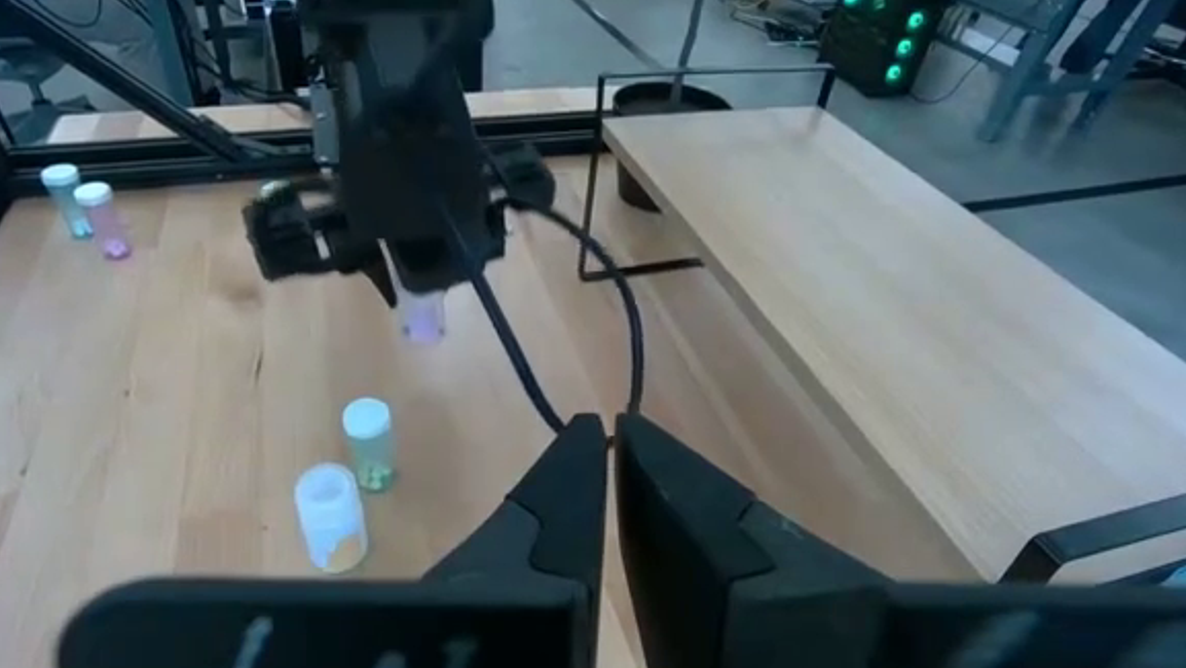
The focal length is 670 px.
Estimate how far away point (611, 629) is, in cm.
36.1
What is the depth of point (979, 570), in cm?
23.5
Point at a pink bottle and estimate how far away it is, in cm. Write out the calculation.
Position in the image: (95, 202)
Opposite edges: (90, 184), (117, 257)
Span in pixels = sqrt((117 - 90)^2 + (257 - 184)^2) = 78 px
True span: about 6.6 cm
Depth = focal length * true span / span in pixels = 670 * 6.6 / 78 = 56.7 cm
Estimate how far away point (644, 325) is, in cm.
56.0
